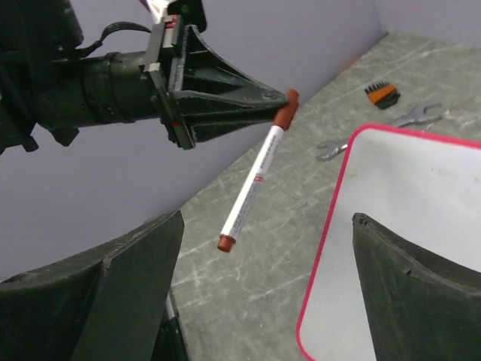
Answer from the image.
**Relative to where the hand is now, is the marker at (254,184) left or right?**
left

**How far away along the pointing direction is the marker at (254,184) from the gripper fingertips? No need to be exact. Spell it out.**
fifty-five millimetres

